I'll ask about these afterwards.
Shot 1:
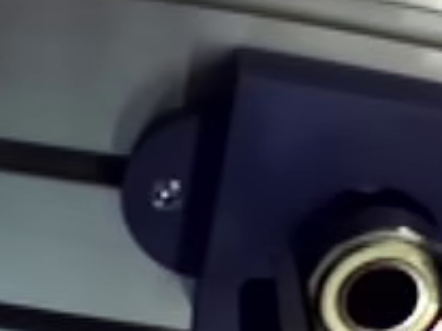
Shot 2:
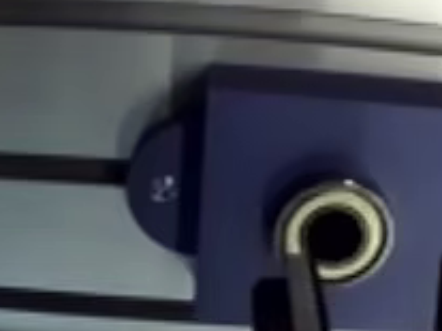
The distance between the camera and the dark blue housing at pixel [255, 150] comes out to 22.4 cm.
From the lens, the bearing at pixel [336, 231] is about 23.2 cm away.
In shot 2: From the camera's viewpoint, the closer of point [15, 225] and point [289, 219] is point [289, 219].
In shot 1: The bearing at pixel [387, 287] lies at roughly 17.7 cm from the camera.
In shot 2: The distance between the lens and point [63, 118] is 24.6 cm.
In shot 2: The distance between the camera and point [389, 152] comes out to 22.5 cm.
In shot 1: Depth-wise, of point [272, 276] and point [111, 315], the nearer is point [272, 276].
